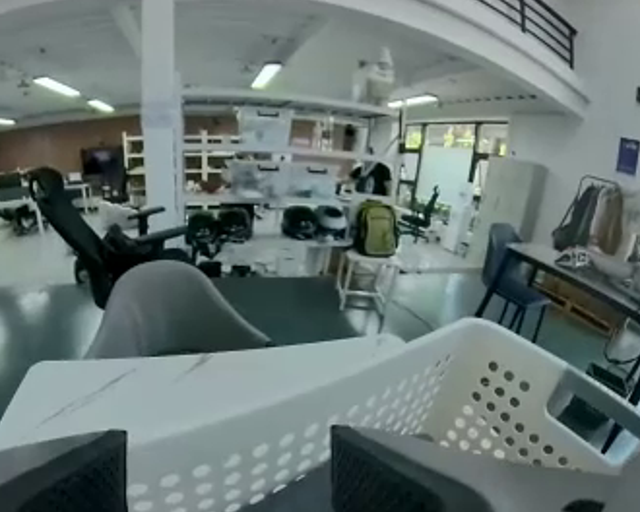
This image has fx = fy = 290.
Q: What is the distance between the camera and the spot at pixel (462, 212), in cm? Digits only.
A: 542.7
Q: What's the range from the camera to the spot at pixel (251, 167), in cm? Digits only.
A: 229.0
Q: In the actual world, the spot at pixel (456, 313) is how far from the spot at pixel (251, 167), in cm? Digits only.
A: 235.5
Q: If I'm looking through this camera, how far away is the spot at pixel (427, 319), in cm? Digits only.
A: 262.7
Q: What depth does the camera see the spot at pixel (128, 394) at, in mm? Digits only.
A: 331
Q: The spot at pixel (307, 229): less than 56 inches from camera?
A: No
